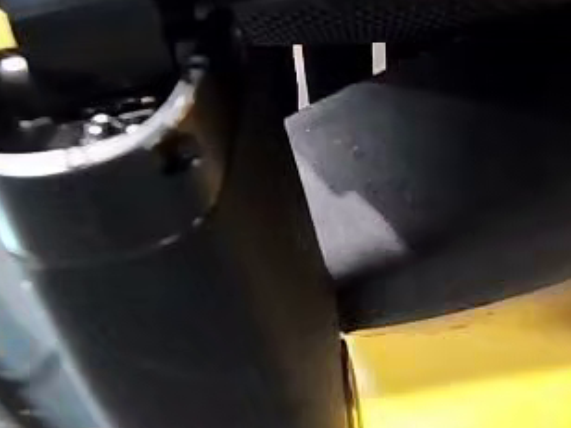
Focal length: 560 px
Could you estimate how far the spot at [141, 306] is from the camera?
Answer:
Maybe 6.6 centimetres.
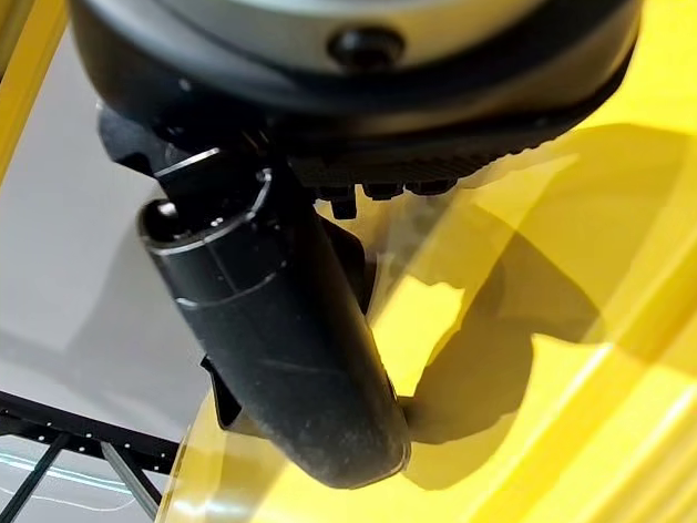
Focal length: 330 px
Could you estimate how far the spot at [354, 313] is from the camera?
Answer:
Maybe 7.2 centimetres.
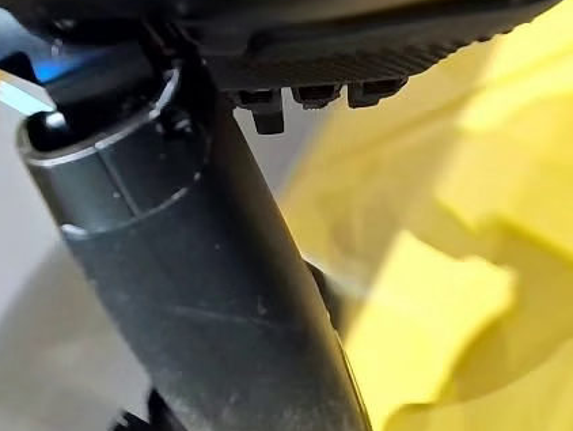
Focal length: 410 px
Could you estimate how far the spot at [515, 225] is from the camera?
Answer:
Maybe 14.4 centimetres.
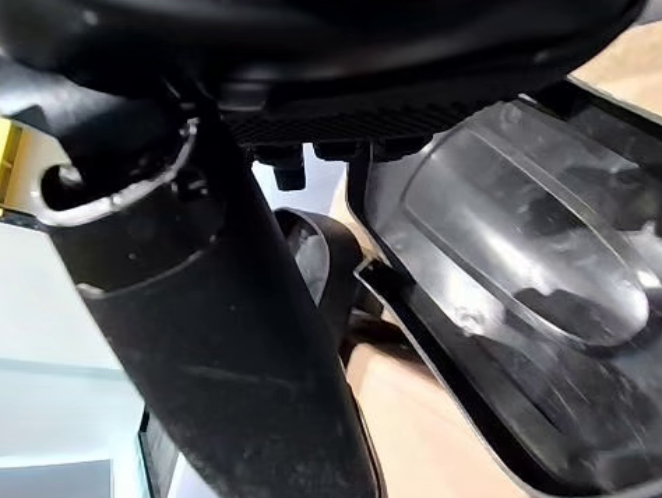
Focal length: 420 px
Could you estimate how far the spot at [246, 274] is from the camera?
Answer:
Maybe 6.7 centimetres.
